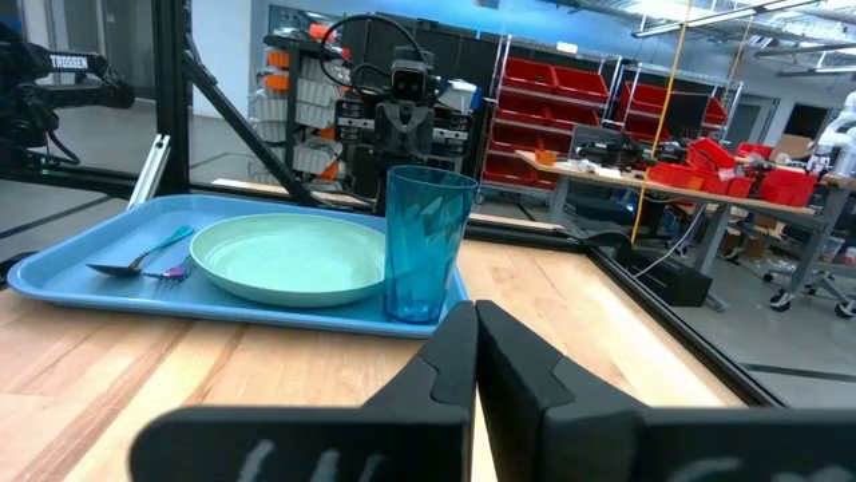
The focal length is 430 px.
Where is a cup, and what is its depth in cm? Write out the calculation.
Pixel: (430, 193)
Edge pixels: (386, 240), (456, 251)
Apparent size = √((456 - 386)² + (251 - 240)²) = 71 px
Physical size ≈ 6.9 cm
Depth = focal length · physical size / apparent size = 430 · 6.9 / 71 = 41.8 cm
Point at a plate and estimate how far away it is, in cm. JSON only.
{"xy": [286, 260], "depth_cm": 54.2}
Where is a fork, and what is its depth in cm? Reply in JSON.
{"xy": [177, 273], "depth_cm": 46.2}
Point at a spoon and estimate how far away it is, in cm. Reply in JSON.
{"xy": [123, 272], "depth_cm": 44.3}
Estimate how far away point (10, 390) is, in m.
0.287
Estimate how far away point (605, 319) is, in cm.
53.2
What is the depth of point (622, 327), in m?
0.519
